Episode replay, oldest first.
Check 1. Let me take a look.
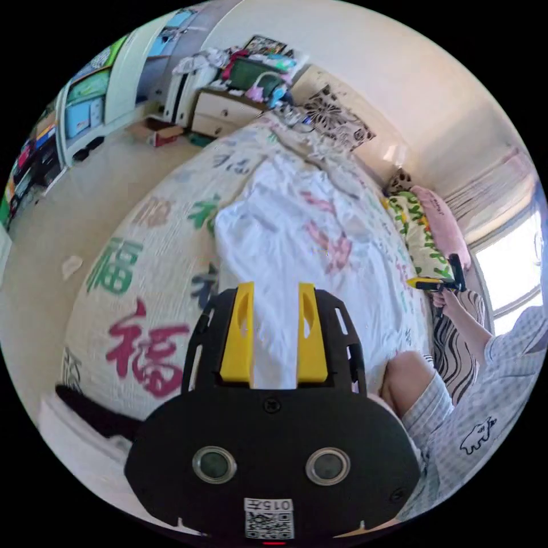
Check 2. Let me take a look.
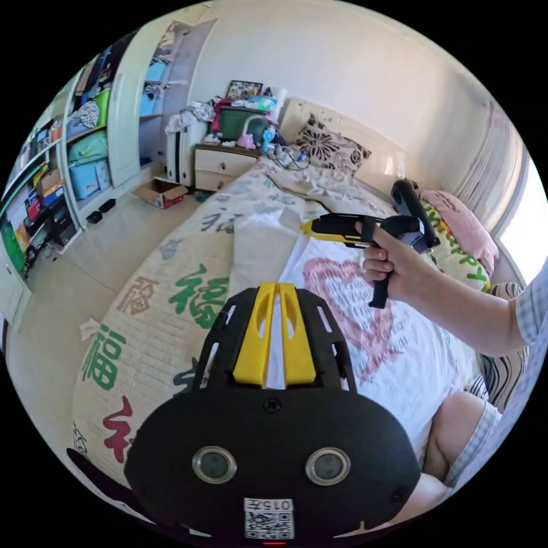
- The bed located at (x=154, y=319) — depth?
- ~190 mm
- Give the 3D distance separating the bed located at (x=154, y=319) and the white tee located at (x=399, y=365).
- ~433 mm
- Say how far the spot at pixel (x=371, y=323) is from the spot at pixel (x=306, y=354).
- ~275 mm
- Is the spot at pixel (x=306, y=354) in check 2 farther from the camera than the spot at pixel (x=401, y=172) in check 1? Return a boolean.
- False
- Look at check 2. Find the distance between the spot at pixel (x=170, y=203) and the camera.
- ~1047 mm
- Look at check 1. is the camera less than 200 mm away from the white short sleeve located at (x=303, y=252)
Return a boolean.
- False
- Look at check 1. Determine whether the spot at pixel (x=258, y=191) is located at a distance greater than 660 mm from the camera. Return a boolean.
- False
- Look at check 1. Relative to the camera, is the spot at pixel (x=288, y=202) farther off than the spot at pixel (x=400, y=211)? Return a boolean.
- False
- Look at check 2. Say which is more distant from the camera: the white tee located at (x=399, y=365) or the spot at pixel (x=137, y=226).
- The spot at pixel (x=137, y=226)
